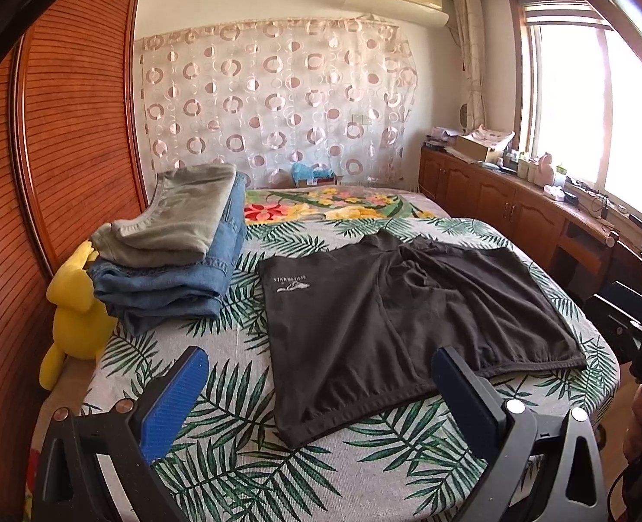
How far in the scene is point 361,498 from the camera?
0.402ft

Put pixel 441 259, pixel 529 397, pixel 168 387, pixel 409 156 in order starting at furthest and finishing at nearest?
pixel 409 156 > pixel 441 259 > pixel 529 397 > pixel 168 387

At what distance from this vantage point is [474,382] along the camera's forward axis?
0.073 meters

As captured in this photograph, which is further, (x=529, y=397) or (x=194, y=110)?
(x=194, y=110)

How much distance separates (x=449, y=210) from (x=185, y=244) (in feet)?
6.434

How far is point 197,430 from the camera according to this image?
0.527 feet

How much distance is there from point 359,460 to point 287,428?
5.7 cm

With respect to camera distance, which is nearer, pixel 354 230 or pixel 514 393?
pixel 514 393

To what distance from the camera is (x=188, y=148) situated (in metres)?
1.738

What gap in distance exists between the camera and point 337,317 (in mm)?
262

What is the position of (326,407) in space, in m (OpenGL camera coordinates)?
(0.004, -0.110, -0.181)

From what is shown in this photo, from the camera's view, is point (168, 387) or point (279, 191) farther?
point (279, 191)

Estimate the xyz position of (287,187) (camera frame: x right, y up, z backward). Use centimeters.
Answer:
(-25.8, 57.8, -205.2)

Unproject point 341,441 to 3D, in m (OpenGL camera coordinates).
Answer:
(0.015, -0.130, -0.162)

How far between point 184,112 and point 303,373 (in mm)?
2082

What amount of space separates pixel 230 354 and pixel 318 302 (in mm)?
109

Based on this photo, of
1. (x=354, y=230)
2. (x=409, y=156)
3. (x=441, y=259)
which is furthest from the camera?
(x=409, y=156)

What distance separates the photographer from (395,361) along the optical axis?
21.7cm

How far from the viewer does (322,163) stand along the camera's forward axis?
2005mm

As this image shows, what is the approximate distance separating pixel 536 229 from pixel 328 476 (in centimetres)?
152.5

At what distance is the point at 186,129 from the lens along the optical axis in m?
1.657

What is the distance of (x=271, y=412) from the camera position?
0.595 feet

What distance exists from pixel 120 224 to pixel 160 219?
2.18 inches
